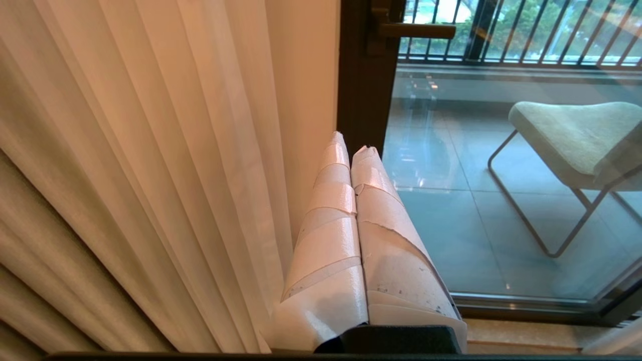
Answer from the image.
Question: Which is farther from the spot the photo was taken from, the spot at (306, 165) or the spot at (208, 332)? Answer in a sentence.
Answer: The spot at (208, 332) is the more distant one.

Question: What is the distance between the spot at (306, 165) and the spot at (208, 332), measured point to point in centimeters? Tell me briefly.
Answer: Around 53.9 cm.

